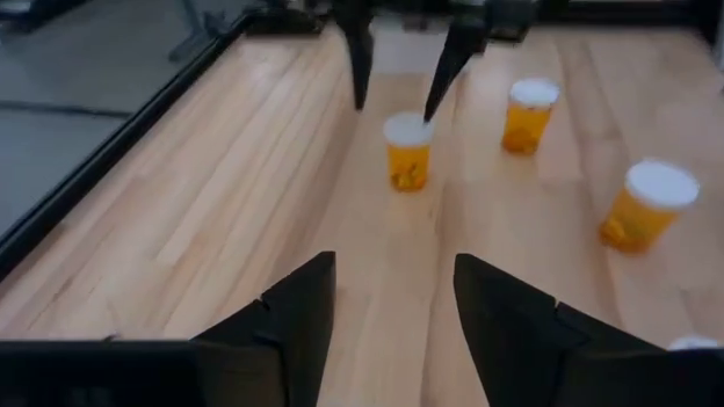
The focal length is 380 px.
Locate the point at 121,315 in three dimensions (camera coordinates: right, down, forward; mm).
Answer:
(-201, 94, 312)

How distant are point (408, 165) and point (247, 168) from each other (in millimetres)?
188

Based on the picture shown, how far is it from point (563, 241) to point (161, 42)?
3.179 m

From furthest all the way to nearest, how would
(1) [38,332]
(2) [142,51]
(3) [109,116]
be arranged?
(2) [142,51]
(3) [109,116]
(1) [38,332]

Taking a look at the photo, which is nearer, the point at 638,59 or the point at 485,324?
the point at 485,324

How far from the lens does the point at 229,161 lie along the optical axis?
0.438m

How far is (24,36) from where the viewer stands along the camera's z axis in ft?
10.034

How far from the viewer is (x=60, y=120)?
2152 millimetres

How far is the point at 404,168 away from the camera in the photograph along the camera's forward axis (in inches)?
14.22

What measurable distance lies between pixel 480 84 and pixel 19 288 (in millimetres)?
554

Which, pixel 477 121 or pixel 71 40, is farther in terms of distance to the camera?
pixel 71 40

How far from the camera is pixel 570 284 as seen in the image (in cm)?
29.8

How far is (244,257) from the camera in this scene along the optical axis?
34.2 cm

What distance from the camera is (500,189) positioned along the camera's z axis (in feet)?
1.226

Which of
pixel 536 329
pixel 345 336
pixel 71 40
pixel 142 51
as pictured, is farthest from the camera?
pixel 71 40

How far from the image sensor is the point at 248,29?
0.676 m

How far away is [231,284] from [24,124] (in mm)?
2622

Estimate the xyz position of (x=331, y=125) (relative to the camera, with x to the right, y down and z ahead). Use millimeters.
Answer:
(-38, -96, 469)

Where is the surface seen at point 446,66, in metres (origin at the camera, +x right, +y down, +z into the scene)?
(0.066, -0.107, 0.295)

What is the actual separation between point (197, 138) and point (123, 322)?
0.246 m

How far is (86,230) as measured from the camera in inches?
15.05

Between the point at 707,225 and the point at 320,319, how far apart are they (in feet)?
1.295

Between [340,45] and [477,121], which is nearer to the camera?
[477,121]
